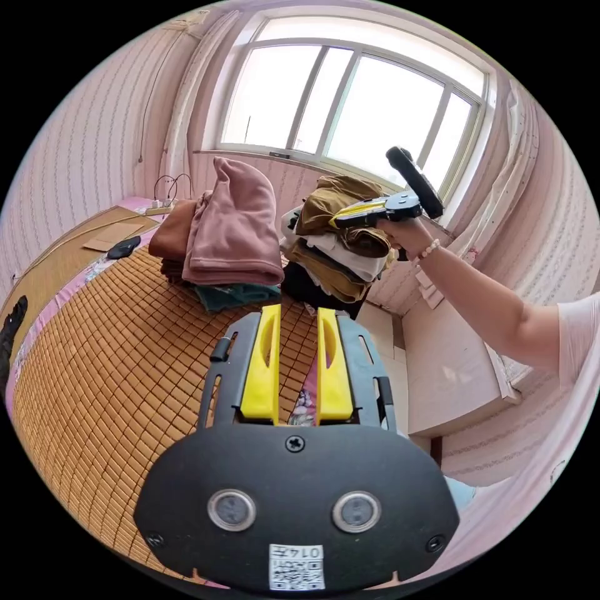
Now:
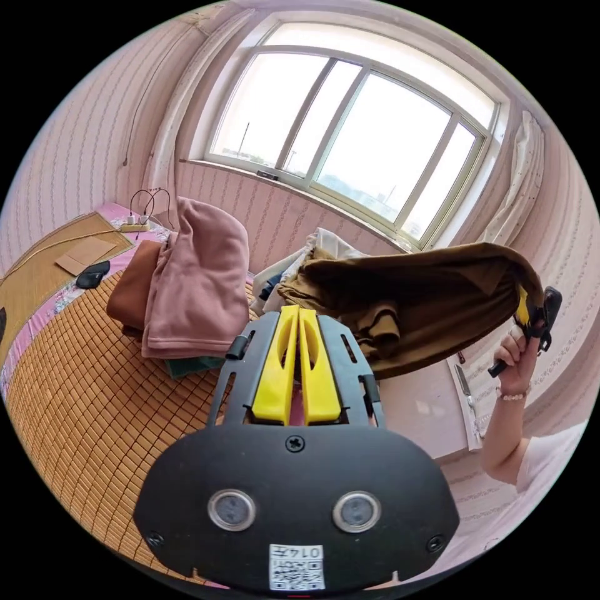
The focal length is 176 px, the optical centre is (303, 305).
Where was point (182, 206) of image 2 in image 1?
[219, 162]
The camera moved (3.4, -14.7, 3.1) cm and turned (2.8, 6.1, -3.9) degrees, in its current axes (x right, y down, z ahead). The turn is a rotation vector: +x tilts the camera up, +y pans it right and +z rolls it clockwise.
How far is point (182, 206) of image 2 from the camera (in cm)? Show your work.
Same point in image 1: (219, 162)
Lens distortion: too large to triangulate
Depth ≈ 27.9 cm
